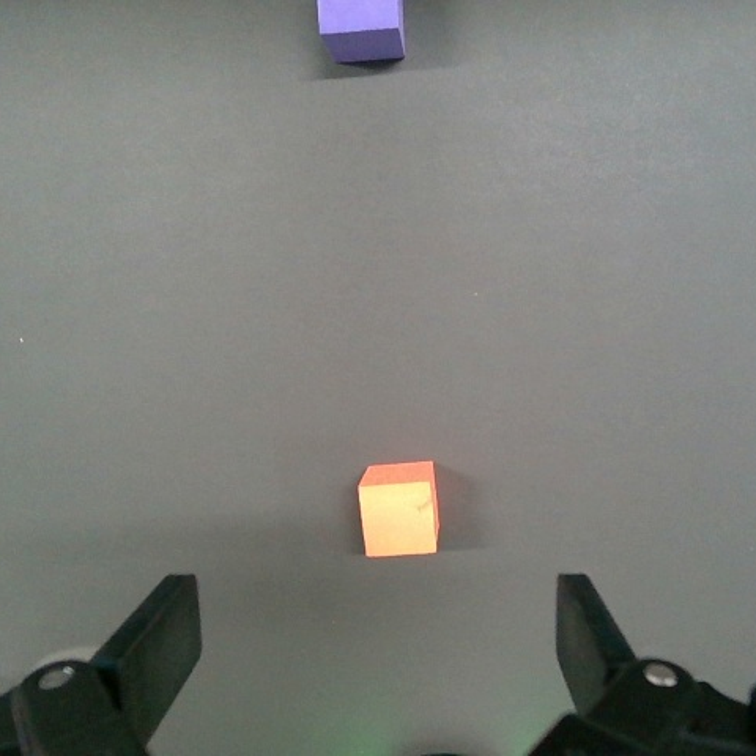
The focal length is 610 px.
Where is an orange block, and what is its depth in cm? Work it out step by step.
Location: (397, 507)
Edges: (394, 463), (403, 555)
Span in pixels = sqrt((403 - 394)**2 + (555 - 463)**2) = 92 px
True span ~ 8.2 cm
Distance from the camera = focal length * true span / span in pixels = 610 * 8.2 / 92 = 54.4 cm
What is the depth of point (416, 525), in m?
0.508
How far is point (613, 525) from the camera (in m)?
0.554
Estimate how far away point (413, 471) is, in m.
0.537
